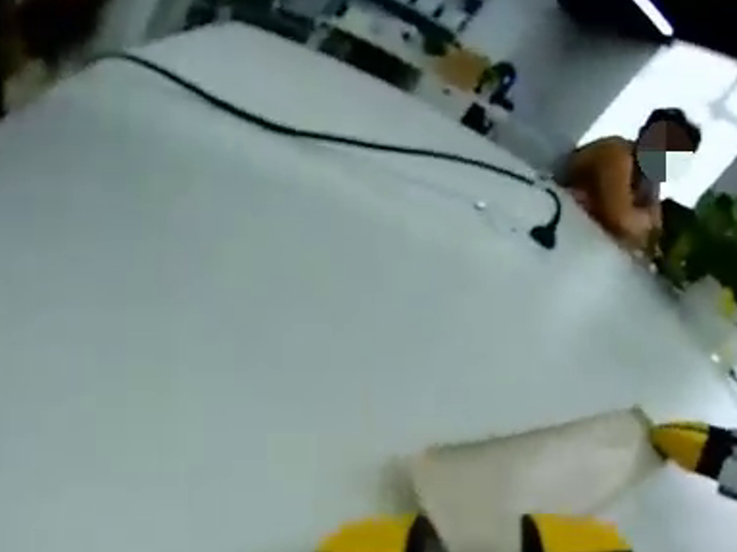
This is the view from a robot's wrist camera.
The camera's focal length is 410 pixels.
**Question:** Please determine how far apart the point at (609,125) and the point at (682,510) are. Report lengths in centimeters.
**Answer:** 412.2 cm

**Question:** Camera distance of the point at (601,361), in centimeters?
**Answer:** 29.0 cm

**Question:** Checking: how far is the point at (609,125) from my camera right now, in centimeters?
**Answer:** 328.6 cm

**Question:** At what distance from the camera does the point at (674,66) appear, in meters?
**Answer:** 2.662 m

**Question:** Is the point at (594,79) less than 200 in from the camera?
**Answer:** yes

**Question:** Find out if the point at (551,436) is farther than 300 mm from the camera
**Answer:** no

